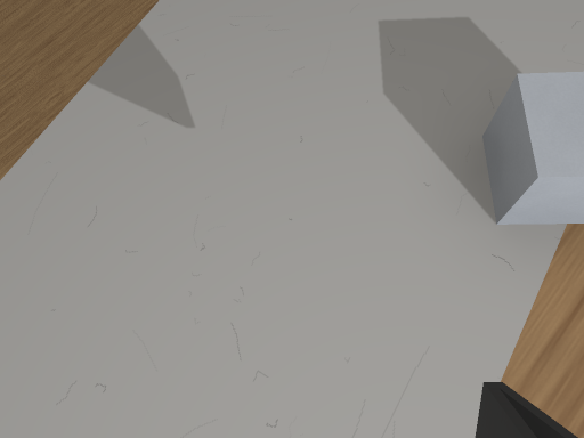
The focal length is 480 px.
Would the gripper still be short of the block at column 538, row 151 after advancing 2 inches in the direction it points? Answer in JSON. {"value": true}
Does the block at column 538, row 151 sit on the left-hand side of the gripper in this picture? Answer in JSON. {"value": false}
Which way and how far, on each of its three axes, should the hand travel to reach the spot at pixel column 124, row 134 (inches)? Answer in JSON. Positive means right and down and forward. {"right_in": -2.7, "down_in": -1.3, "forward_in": 6.2}
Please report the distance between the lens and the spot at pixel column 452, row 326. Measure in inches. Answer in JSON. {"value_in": 7.5}
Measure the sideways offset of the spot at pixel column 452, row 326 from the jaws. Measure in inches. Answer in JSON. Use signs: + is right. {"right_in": 2.9}
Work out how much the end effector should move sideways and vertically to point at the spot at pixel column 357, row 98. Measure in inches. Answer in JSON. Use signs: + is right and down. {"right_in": 1.7, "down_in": -1.9}
